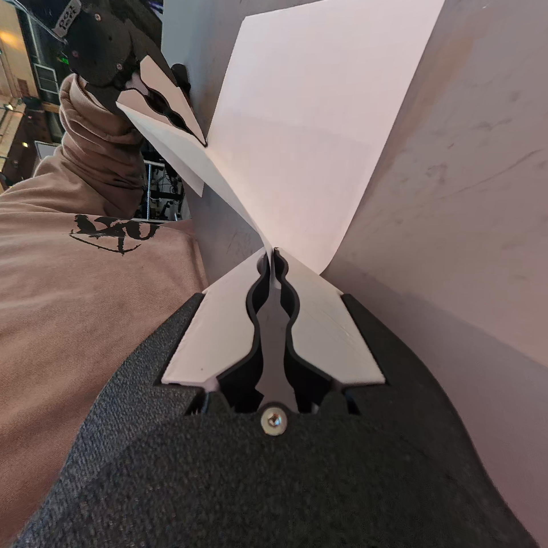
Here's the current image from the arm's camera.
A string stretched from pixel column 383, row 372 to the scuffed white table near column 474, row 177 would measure 6.9 centimetres.
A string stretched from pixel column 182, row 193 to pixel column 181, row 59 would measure 363.3 centimetres.
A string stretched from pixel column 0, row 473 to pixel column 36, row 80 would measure 782.4 centimetres.
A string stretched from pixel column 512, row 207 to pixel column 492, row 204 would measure 0.5 centimetres.
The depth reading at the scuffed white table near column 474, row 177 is 7.5 centimetres.
